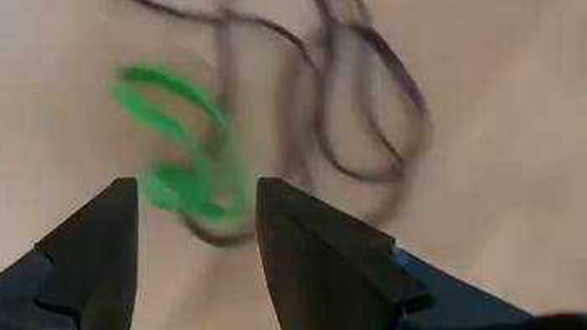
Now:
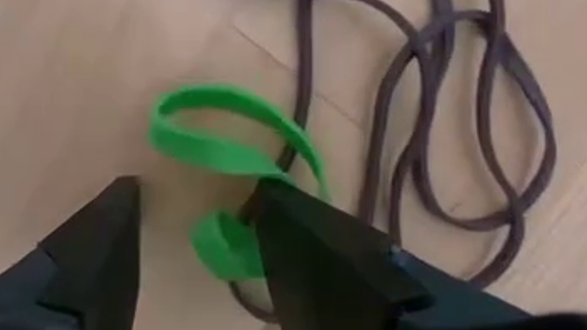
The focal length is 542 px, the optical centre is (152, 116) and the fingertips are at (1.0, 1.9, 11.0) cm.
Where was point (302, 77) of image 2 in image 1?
[225, 74]
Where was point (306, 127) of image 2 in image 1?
[231, 107]
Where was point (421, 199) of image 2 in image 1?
[328, 161]
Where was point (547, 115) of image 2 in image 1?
[420, 99]
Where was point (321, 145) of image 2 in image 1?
[245, 120]
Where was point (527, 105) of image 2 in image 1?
[403, 92]
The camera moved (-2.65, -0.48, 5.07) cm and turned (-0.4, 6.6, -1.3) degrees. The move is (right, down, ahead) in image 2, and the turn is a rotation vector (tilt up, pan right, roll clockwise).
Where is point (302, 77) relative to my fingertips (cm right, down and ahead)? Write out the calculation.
Match in image 1: (225, 74)
Lens distortion: small
Without the rotation = (225, 74) rotated by (0.4, -6.6, 1.3) degrees = (163, 72)
Shift in x = 163 - 302 = -139 px
Pixels from centre = 163 - 152 = 11 px
Depth = (focal length * move right - pixels from centre * move ahead) / shift = (542 * (-2.65) - 11 * 5.07) / (-139) = (-1436.3 - 55.77) / (-139) = -1492.07 / (-139) = 10.7 cm
Right of the camera = (x - centre x) * depth / focal length = (302 - 152) * 10.7 / 542 = 3.0 cm
Down from the camera = (y - centre y) * depth / focal length = (77 - 116) * 10.7 / 542 = -0.8 cm
Offset = (right, down, depth) - fingertips = (3.0, -0.8, 10.7) - (1.0, 1.9, 11.0) = (2.0, -2.7, -0.3) cm
Is that point where the fingertips would close? no
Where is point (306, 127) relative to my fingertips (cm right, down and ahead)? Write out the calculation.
Match in image 1: (231, 107)
Lens distortion: small
Without the rotation = (231, 107) rotated by (0.4, -6.6, 1.3) degrees = (168, 104)
Shift in x = 168 - 306 = -138 px
Pixels from centre = 168 - 152 = 16 px
Depth = (focal length * move right - pixels from centre * move ahead) / shift = (542 * (-2.65) - 16 * 5.07) / (-138) = (-1436.3 - 81.12) / (-138) = -1517.42 / (-138) = 11.0 cm
Right of the camera = (x - centre x) * depth / focal length = (306 - 152) * 11.0 / 542 = 3.1 cm
Down from the camera = (y - centre y) * depth / focal length = (127 - 116) * 11.0 / 542 = 0.2 cm
Offset = (right, down, depth) - fingertips = (3.1, 0.2, 11.0) - (1.0, 1.9, 11.0) = (2.1, -1.7, 0.0) cm
Is that point where the fingertips would close? maybe
